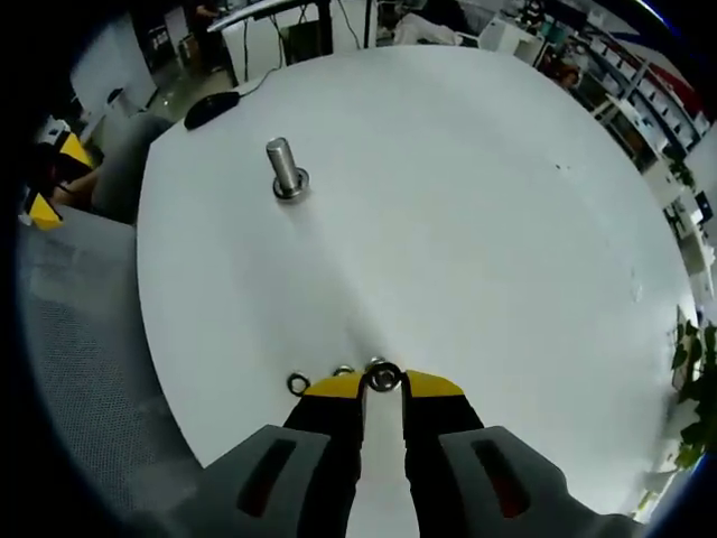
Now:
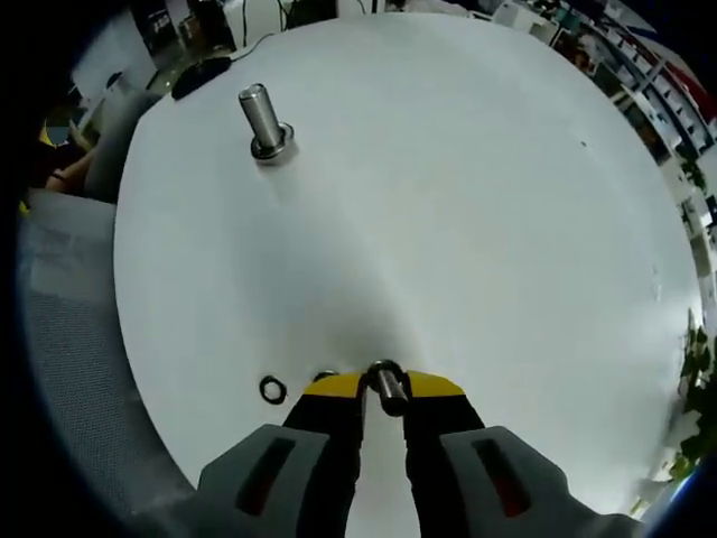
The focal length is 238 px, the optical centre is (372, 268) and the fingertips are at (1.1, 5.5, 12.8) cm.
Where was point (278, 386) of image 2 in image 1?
[303, 381]
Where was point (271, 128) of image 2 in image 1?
[292, 174]
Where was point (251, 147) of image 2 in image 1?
[273, 186]
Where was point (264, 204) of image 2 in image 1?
[284, 236]
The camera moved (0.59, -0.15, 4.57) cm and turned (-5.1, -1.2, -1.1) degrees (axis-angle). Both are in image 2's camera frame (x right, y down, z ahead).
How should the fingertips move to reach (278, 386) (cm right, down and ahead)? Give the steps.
Match in image 1: (303, 381)
Lens distortion: large, but it mostly cancels out here
With the camera's turn undone = (303, 381) rotated by (5.1, 1.2, 1.1) degrees = (309, 354)
Disparity in y = 354 - 386 = -32 px
Pixels from centre = 354 - 268 = 86 px
Depth = (focal length * move down - pixels from centre * move ahead) / disparity = (238 * (-0.15) - 86 * 4.57) / (-32) = (-35.7 - 393.02) / (-32) = -428.72 / (-32) = 13.4 cm
Right of the camera ≈ -6.3 cm
Down from the camera ≈ 7.8 cm
Offset = (right, down, depth) - fingertips = (-6.3, 7.8, 13.4) - (1.1, 5.5, 12.8) = (-7.4, 2.3, 0.6) cm
Between the fingers? no
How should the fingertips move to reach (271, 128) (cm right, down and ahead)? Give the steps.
Match in image 1: (292, 174)
Lens distortion: too large to triangulate
Depth ≈ 13.4 cm
Right of the camera ≈ -7.1 cm
Down from the camera ≈ -9.8 cm
Offset = (right, down, depth) - fingertips = (-7.1, -9.8, 13.4) - (1.1, 5.5, 12.8) = (-8.2, -15.3, 0.6) cm
Between the fingers? no
